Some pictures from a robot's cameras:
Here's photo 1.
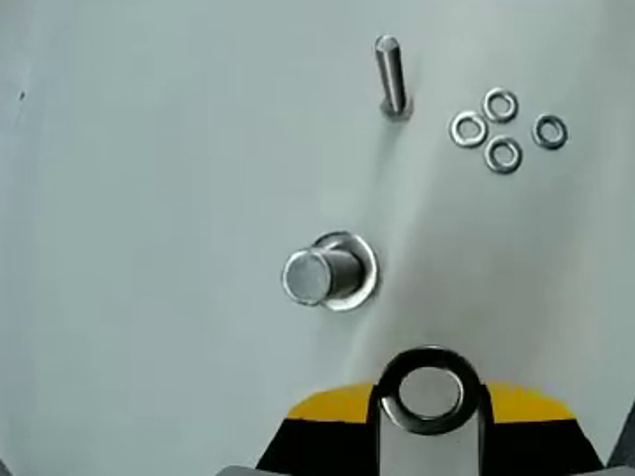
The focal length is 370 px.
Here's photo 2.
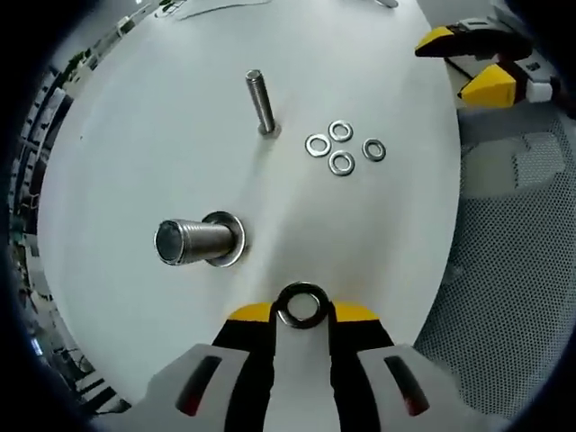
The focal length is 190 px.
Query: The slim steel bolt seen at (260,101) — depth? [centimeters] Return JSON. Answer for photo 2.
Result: {"estimate_cm": 10}
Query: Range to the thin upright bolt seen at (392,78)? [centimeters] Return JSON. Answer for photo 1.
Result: {"estimate_cm": 14}
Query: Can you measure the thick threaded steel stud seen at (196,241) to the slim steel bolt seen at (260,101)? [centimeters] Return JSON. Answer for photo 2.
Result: {"estimate_cm": 9}
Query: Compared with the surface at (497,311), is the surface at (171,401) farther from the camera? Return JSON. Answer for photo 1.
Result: {"estimate": true}
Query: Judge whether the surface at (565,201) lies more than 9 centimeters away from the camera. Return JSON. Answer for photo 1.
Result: {"estimate": true}
